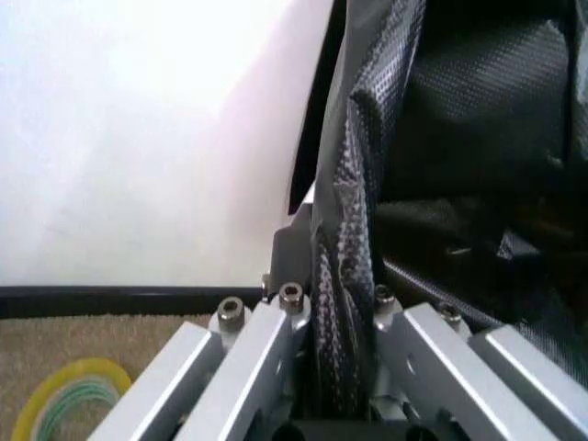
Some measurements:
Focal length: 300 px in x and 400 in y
Report the depth value at the yellow tape roll at (73,390). Answer in cm. No need to be exact.
=> The yellow tape roll at (73,390) has a depth from the camera of 37 cm.
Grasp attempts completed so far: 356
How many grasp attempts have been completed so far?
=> 356 grasp attempts.
Along the camera's depth axis, how much farther is the surface at (296,18) than the surface at (311,352) in cm? No need to be exact.
=> The surface at (296,18) sits deeper in the scene than the surface at (311,352), by 19 cm.
Who's closer to the camera, the surface at (41,74) or the surface at (91,183)?
=> Between the surface at (41,74) and the surface at (91,183), the lens is nearest to the surface at (41,74).
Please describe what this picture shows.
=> A metal gripper holds gathered, textured black plastic in front of a white surface with a black lower edge, while a yellow ring resembling a tape roll lies on a brownish carpeted floor.
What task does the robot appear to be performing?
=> The gripper appears to be grasping and handling a sheet of black plastic material.
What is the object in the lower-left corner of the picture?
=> It is a yellow ring that resembles a roll of tape.
